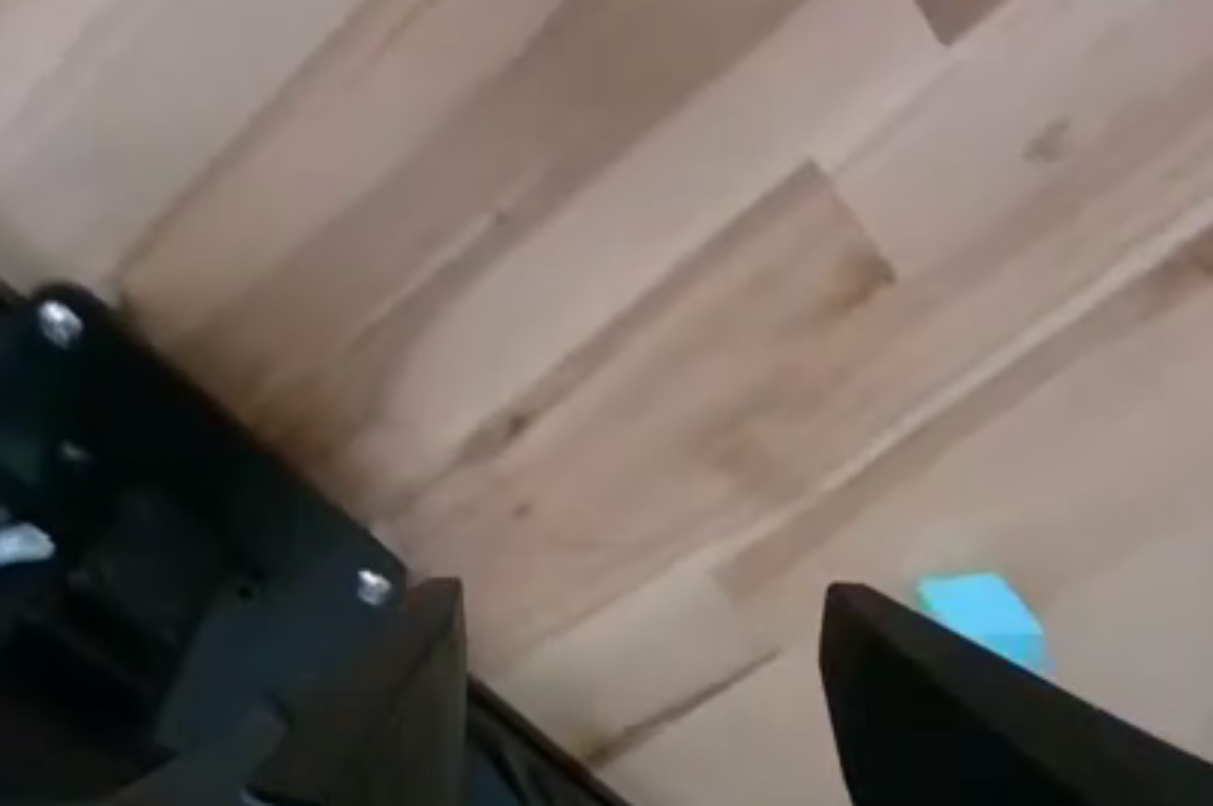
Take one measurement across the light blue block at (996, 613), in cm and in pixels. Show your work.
True span ~ 3.9 cm
Opposite edges: (930, 578), (1044, 639)
Apparent span = sqrt((1044 - 930)**2 + (639 - 578)**2) = 129 px
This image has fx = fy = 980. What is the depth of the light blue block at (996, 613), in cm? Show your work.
Depth = focal length * true span / apparent span = 980 * 3.9 / 129 = 29.6 cm
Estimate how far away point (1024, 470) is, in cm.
30.2
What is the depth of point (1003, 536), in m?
0.31
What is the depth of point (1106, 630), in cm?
33.6
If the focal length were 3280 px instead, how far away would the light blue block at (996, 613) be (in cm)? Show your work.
Depth = focal length * true span / apparent span = 3280 * 3.9 / 129 = 99.2 cm
